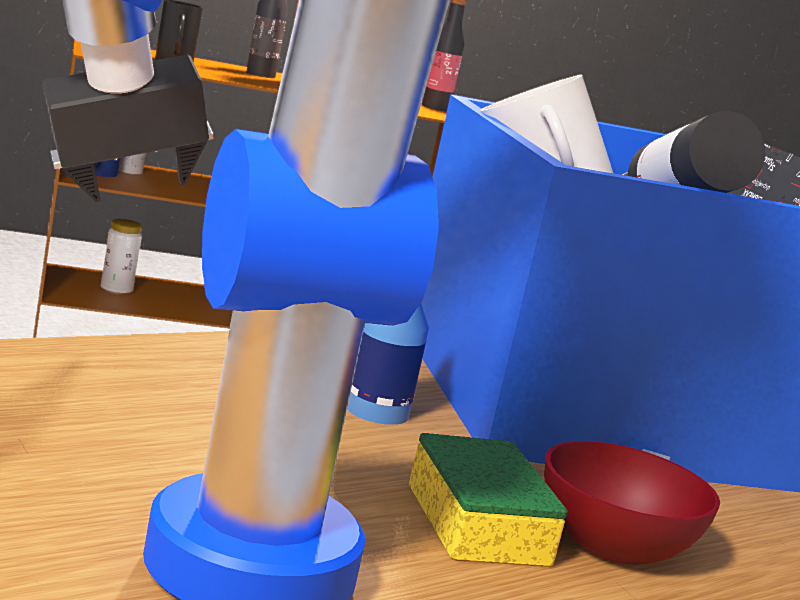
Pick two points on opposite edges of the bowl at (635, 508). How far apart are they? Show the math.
Actual span ~ 10.4 cm
Opposite edges: (544, 478), (704, 531)
Span in pixels = sqrt((704 - 544)**2 + (531 - 478)**2) = 169 px
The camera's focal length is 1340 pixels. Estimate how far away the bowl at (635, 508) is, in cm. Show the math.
Depth = focal length * actual span / span in pixels = 1340 * 10.4 / 169 = 82.5 cm
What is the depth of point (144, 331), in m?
3.237
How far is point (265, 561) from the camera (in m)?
0.683
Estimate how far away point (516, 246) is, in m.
0.975
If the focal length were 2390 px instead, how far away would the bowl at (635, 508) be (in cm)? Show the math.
Depth = focal length * actual span / span in pixels = 2390 * 10.4 / 169 = 147.1 cm
